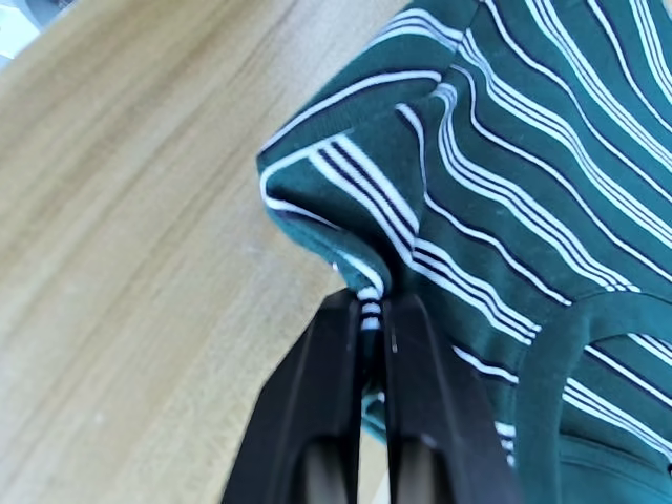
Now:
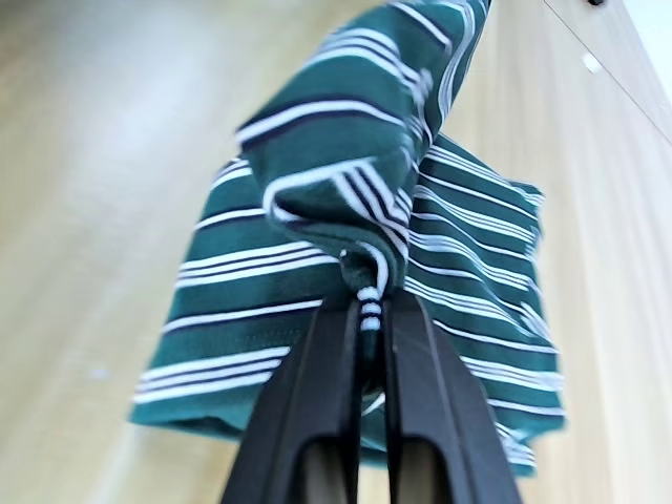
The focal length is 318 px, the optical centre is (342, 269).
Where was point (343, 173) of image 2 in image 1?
moved
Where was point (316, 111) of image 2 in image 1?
moved
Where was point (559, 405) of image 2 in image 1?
out of view
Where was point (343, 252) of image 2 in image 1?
moved
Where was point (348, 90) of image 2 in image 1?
moved
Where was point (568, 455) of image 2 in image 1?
out of view
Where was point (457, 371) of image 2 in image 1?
on the gripper
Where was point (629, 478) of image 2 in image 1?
out of view
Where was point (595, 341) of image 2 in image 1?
out of view
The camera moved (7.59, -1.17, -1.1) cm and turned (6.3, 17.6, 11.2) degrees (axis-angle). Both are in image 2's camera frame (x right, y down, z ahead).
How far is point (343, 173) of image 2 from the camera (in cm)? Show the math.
Same point in image 1: it moved, so can't triangulate
Depth by eye ≈ 8.9 cm
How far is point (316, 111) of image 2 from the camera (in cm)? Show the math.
Same point in image 1: it moved, so can't triangulate
Depth by eye ≈ 9.6 cm
